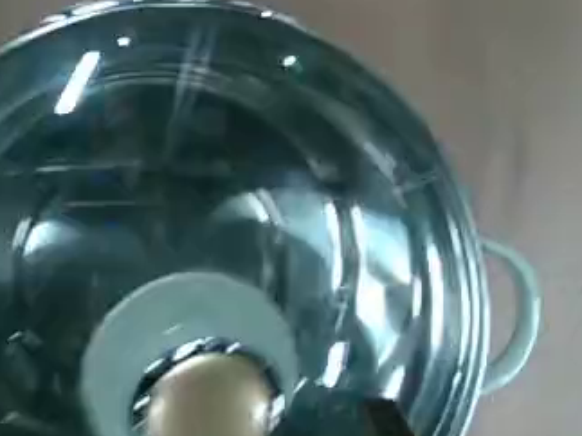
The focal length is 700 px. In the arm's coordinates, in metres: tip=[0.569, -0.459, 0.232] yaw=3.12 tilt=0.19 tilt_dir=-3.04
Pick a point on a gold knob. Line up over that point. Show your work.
Gold knob: pixel (202, 409)
Going straight down, the gripper lands at: (136, 337)
Gap right in the picture ≈ 0.017 m
Gap up in the picture ≈ -0.018 m
Picture right, in the arm's axes = (cos(yaw), sin(yaw)) = (cos(3.12), sin(3.12)) = (-1.000, 0.022)
Picture up, in the arm's axes = (-sin(yaw), cos(yaw)) = (-0.022, -1.000)
Move = gap right × picture right + gap up × picture up = 0.017 × (-1.000, 0.022) + (-0.018) × (-0.022, -1.000) = (-0.017, 0.018) m
Goal = tip + move = (0.569, -0.459) + (-0.017, 0.018) = (0.552, -0.441) m
Distance to move = √((-0.017)² + 0.018²) = 0.025 m
Already lined up (within 0.02 m)? 0.025 ≥ 0.02, so no
